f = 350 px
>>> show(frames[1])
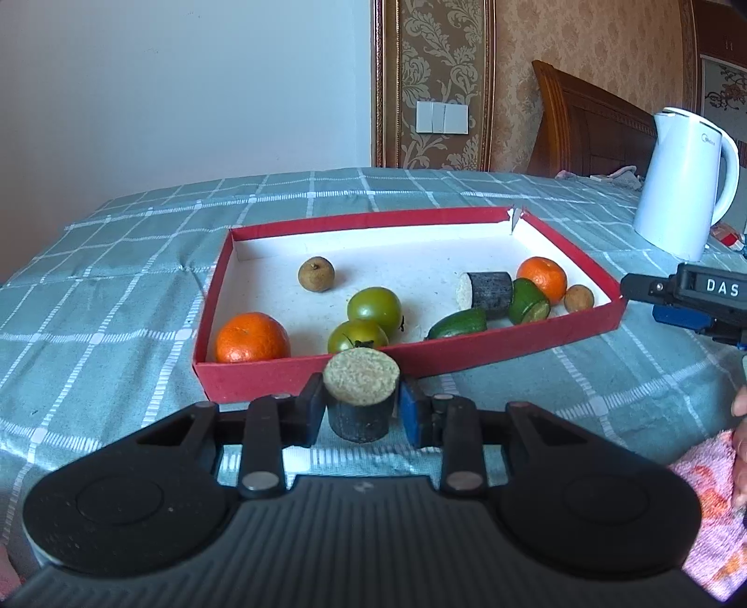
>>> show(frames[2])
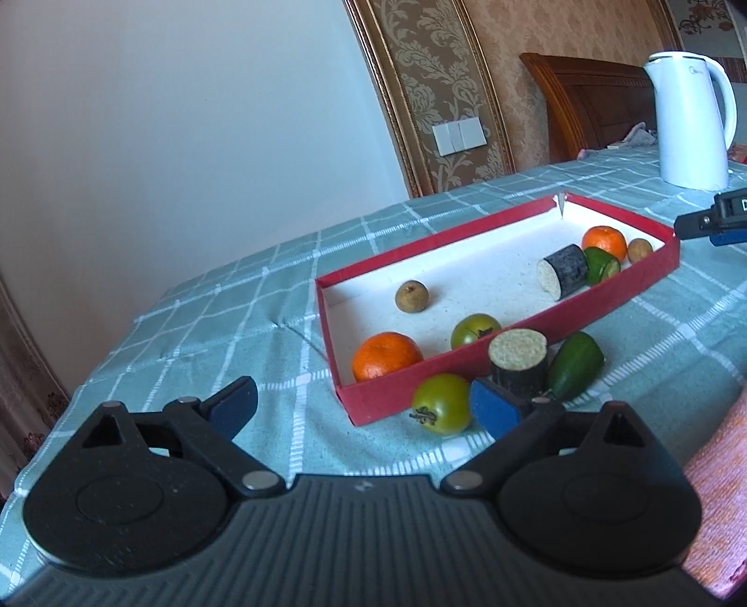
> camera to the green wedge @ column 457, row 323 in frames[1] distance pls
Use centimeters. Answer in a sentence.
Its depth is about 20.7cm.
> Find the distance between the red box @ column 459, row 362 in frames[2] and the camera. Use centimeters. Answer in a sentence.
That's 19.1cm.
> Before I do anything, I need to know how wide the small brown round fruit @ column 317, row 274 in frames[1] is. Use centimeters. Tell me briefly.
Around 2.9cm across.
